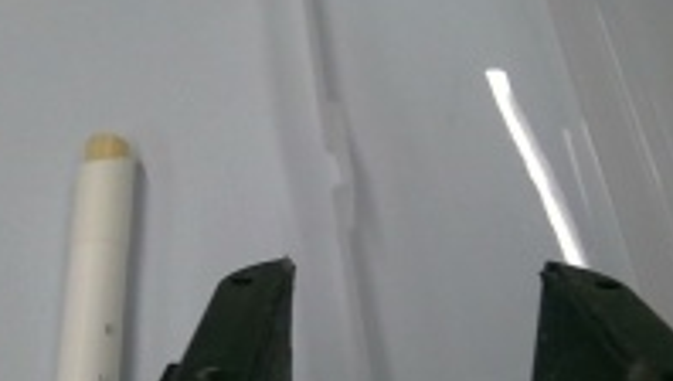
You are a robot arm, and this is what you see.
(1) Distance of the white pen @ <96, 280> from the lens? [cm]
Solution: approximately 16.0 centimetres
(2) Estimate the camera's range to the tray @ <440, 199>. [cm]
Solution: approximately 18.2 centimetres
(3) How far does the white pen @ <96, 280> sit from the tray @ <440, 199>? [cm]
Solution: approximately 8.2 centimetres
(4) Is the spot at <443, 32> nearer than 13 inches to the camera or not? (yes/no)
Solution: yes
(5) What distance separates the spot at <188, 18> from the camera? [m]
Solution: approximately 0.208 metres
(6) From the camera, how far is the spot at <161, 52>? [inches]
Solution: approximately 8.0 inches
